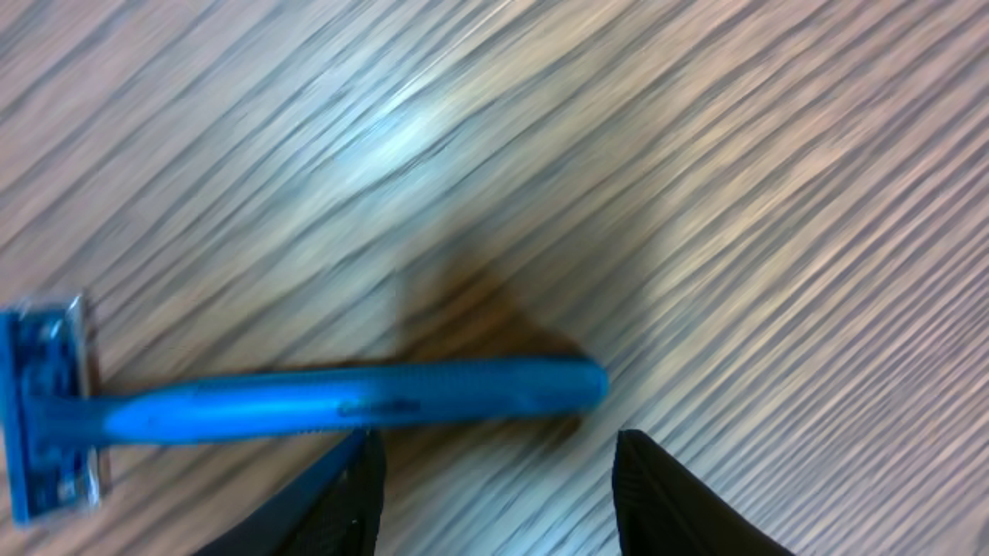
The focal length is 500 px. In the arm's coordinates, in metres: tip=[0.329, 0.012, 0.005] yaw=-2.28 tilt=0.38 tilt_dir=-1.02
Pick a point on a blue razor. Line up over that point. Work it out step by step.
Blue razor: at (64, 423)
Spot straight below the gripper: (481, 430)
Gap right in the image ≈ -0.083 m
Gap up in the image ≈ 0.004 m
Image right, in the arm's axes = (cos(yaw), sin(yaw)) = (cos(-2.28), sin(-2.28)) = (-0.651, -0.759)
Image up, in the arm's axes = (-sin(yaw), cos(yaw)) = (0.759, -0.651)
Move = gap right × image right + gap up × image up = -0.083 × (-0.651, -0.759) + 0.004 × (0.759, -0.651) = (0.057, 0.060) m
New position = tip + move = (0.329, 0.012) + (0.057, 0.060) = (0.386, 0.072) m
Distance to move = √(0.057² + 0.060²) = 0.083 m
Already lined up (within 0.02 m)? 0.083 ≥ 0.02, so no
